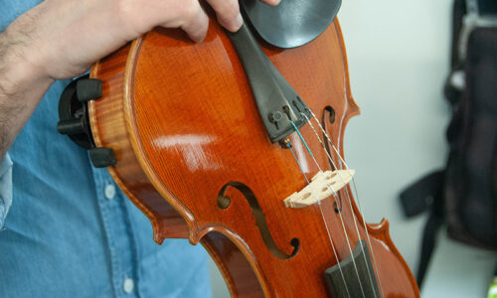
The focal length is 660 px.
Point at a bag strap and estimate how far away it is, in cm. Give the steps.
Pixel: (423, 203)
Edges: (419, 286), (427, 175)
Size in the image = sqrt((427 - 419)^2 + (286 - 175)^2) = 111 px
True size ≈ 12.3 cm
Distance = focal length * true size / size in the image = 660 * 12.3 / 111 = 73.1 cm
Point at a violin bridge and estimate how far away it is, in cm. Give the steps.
Pixel: (320, 188)
Edges: (285, 206), (355, 171)
Size in the image = sqrt((355 - 285)^2 + (206 - 171)^2) = 78 px
True size ≈ 4.4 cm
Distance = focal length * true size / size in the image = 660 * 4.4 / 78 = 37.2 cm
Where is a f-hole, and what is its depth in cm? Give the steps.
Pixel: (257, 217)
Edges: (226, 184), (292, 256)
Size in the image = sqrt((292 - 226)^2 + (256 - 184)^2) = 98 px
True size ≈ 5.3 cm
Distance = focal length * true size / size in the image = 660 * 5.3 / 98 = 35.7 cm
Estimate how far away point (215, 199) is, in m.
0.34
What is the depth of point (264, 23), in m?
0.36
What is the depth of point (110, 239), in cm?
40.9
